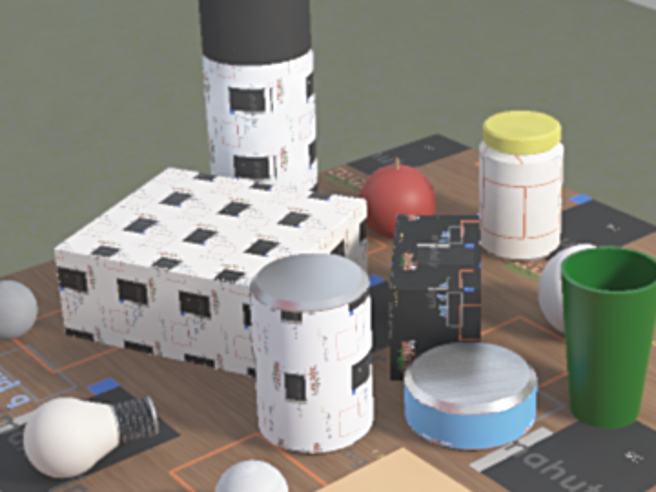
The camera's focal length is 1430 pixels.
Q1. am i right that the bulb at pixel (82,432) is further from camera than the bottle at pixel (256,33)
(yes/no)
A1. no

Q2. What's the z-distance of the box at pixel (432,287) from the camera?
A2. about 948 mm

Q3. Depth comparison between the spot at (611,407) and the spot at (534,210): which is farther?
A3. the spot at (534,210)

Q4. Depth ordering question: the spot at (352,383) in front of the spot at (363,217) relative to the camera? (yes/no)
A4. yes

Q5. Looking at this photo, is the spot at (287,301) or the spot at (307,81) farther from where the picture was taken?
A5. the spot at (307,81)

Q6. What is the Euclidean distance between the box at pixel (432,287) and the spot at (363,217)?
A6. about 147 mm

